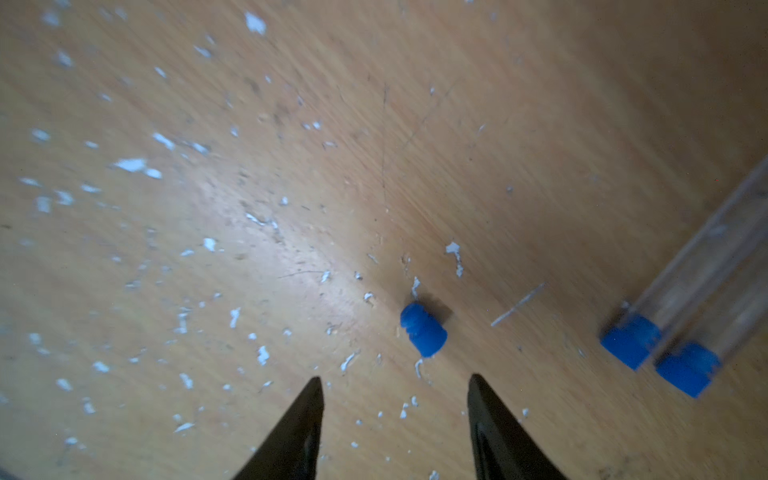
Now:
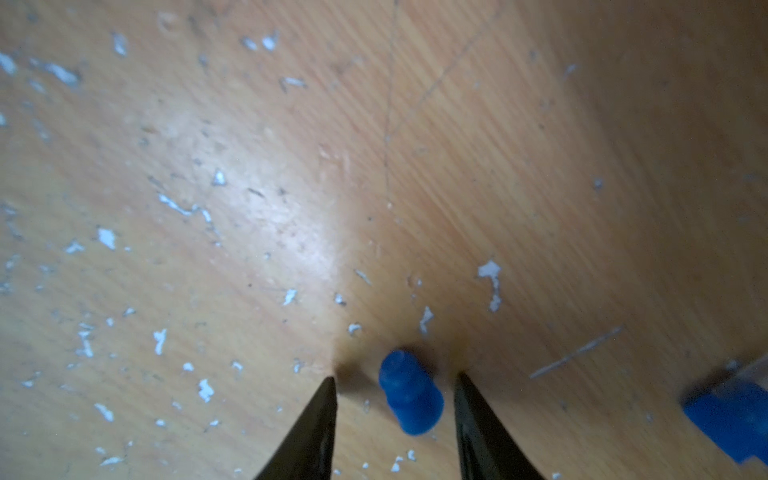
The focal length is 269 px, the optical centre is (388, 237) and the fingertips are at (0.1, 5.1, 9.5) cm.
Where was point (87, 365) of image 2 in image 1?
[180, 341]
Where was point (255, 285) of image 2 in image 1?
[303, 269]
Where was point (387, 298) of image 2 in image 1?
[389, 272]
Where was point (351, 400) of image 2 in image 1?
[367, 355]
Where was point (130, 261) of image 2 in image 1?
[222, 258]
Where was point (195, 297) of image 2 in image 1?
[262, 281]
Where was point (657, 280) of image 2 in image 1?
[559, 247]
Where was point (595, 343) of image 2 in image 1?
[530, 296]
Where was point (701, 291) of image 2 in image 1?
[588, 253]
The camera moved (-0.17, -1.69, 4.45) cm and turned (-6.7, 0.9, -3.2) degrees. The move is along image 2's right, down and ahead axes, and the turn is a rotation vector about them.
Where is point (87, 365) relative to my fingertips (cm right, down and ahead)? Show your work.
In image 1: (180, 341)
Lens distortion: small
Corrected for the turn = (180, 341) rotated by (6.7, -0.9, 3.2) degrees = (176, 296)
Shift in x = 176 − 87 = 89 px
Pixels from centre = 176 − 388 = -212 px
Depth = (focal length × move right − pixels from centre × move ahead) ÷ shift = (269 × (-0.17) − (-212) × 4.45) ÷ 89 = (-45.73 − (-943.4)) ÷ 89 = 897.67 ÷ 89 = 10.1 cm
Right of the camera ≈ -11.3 cm
Down from the camera ≈ 4.5 cm
From the fingertips = (right, down, depth) − fingertips = (-11.3, 4.5, 10.1) − (0.1, 5.1, 9.5) = (-11.4, -0.6, 0.6) cm
Is that point where the fingertips would close? no
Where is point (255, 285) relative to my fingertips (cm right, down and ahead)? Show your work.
In image 1: (303, 269)
Lens distortion: small
Corrected for the turn = (303, 269) rotated by (6.7, -0.9, 3.2) degrees = (298, 233)
Shift in y = 233 − 285 = -52 px
Pixels from centre = 233 − 237 = -4 px
Depth = (focal length × move down − pixels from centre × move ahead) ÷ shift = (269 × (-1.69) − (-4) × 4.45) ÷ (-52) = (-454.61 − (-17.8)) ÷ (-52) = -436.81 ÷ (-52) = 8.4 cm
Right of the camera = (x − centre x) × depth ÷ focal length = (255 − 388) × 8.4 ÷ 269 = -4.2 cm
Down from the camera = (y − centre y) × depth ÷ focal length = (285 − 237) × 8.4 ÷ 269 = 1.5 cm
From the fingertips = (right, down, depth) − fingertips = (-4.2, 1.5, 8.4) − (0.1, 5.1, 9.5) = (-4.3, -3.6, -1.1) cm
Is that point where the fingertips would close? no
